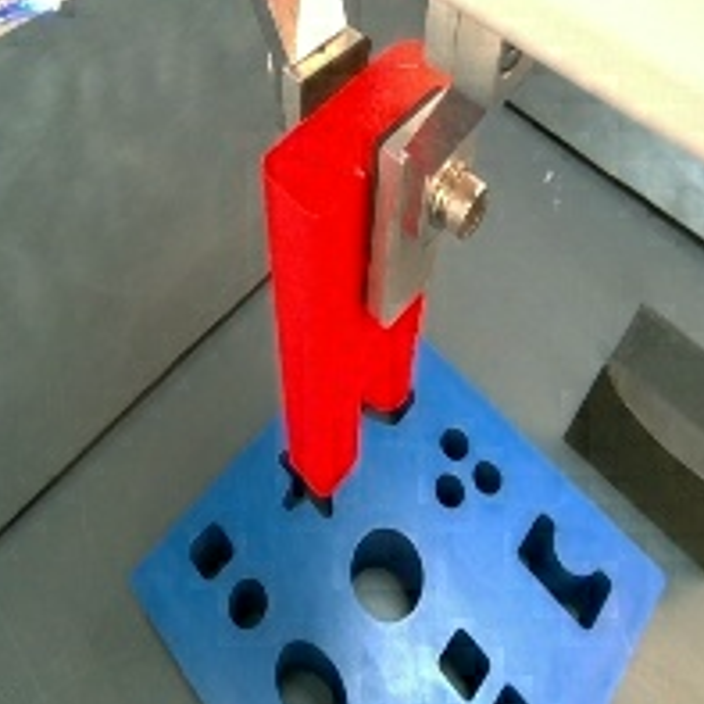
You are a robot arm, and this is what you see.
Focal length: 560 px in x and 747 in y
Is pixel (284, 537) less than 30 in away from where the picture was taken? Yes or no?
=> Yes.
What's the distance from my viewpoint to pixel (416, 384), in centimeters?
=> About 39.3 cm.
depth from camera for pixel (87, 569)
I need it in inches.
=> About 14.5 in.
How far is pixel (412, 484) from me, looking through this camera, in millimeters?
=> About 358 mm.
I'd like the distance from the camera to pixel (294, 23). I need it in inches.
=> About 5.2 in.
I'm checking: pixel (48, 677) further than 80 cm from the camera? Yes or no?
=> No.
